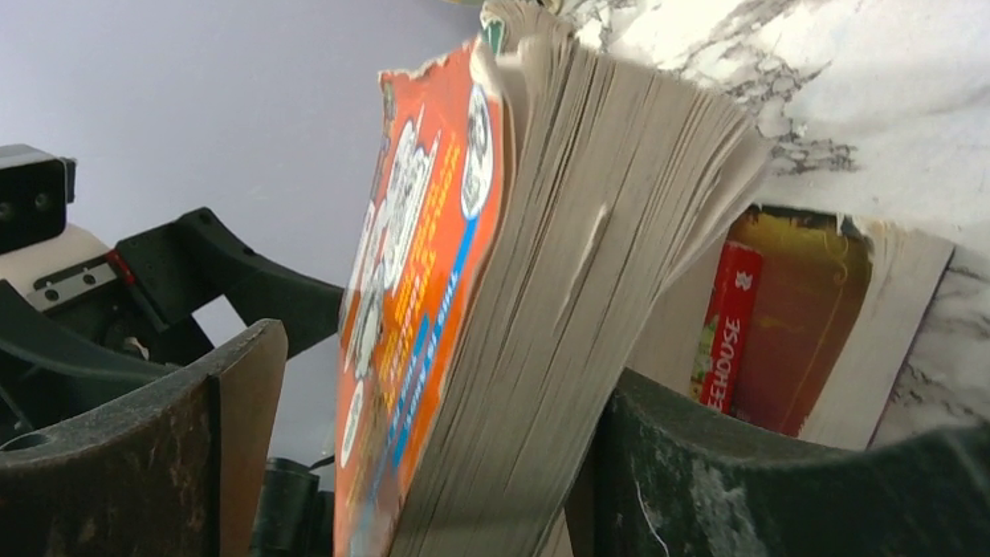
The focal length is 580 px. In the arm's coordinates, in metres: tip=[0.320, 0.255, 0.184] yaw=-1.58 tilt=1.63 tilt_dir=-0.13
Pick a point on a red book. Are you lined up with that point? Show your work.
Red book: pixel (740, 261)
Going straight down, the gripper lands at: (838, 466)
Offset right in the image ≈ 0.024 m (measured parallel to the ground, though from here the point appears left of the landing spot)
Offset up in the image ≈ 0.064 m
Image right, in the arm's axes = (cos(yaw), sin(yaw)) = (cos(-1.58), sin(-1.58)) = (-0.009, -1.000)
Image up, in the arm's axes = (-sin(yaw), cos(yaw)) = (1.000, -0.009)
Move = offset right × image right + offset up × image up = 0.024 × (-0.009, -1.000) + 0.064 × (1.000, -0.009) = (0.064, -0.025) m
New position = tip + move = (0.320, 0.255) + (0.064, -0.025) = (0.384, 0.230) m
Distance to move = √(0.064² + (-0.025)²) = 0.069 m
Lined up (within 0.02 m)? 0.069 ≥ 0.02, so no
